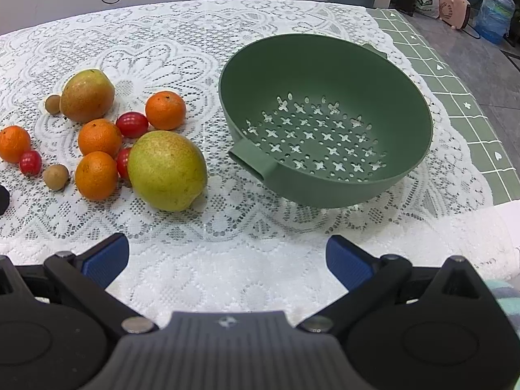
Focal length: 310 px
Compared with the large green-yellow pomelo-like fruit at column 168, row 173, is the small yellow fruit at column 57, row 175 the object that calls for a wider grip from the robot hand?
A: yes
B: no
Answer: B
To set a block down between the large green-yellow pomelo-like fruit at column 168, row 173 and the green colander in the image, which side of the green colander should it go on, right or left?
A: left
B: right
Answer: A
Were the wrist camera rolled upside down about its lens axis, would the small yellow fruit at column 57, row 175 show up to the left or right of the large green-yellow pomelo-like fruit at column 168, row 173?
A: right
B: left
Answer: A
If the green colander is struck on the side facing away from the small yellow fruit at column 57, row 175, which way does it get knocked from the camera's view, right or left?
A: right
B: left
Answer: B
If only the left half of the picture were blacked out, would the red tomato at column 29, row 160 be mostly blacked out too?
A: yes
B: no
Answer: A
